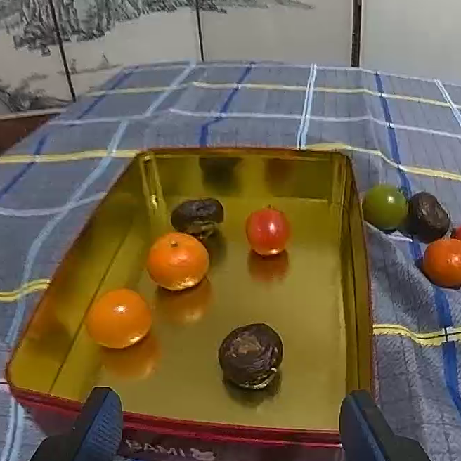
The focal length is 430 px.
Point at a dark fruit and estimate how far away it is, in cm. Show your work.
Position in the image: (248, 351)
Endpoints: (236, 385), (264, 323)
Apparent size = √((264 − 236)² + (385 − 323)²) = 68 px
Physical size ≈ 3.7 cm
Distance from the camera = focal length × physical size ÷ apparent size = 430 × 3.7 ÷ 68 = 23.4 cm
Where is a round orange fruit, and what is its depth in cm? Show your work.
Position in the image: (178, 258)
Endpoints: (148, 252), (207, 272)
Apparent size = √((207 − 148)² + (272 − 252)²) = 62 px
Physical size ≈ 4.0 cm
Distance from the camera = focal length × physical size ÷ apparent size = 430 × 4.0 ÷ 62 = 27.7 cm
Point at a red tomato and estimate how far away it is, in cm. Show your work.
Position in the image: (268, 227)
Endpoints: (263, 208), (272, 254)
Apparent size = √((272 − 263)² + (254 − 208)²) = 47 px
Physical size ≈ 3.3 cm
Distance from the camera = focal length × physical size ÷ apparent size = 430 × 3.3 ÷ 47 = 30.2 cm
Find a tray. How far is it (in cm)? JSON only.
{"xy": [182, 344], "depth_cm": 26.2}
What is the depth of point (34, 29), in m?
1.193
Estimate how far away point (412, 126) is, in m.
0.468
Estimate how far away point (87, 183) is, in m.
0.410
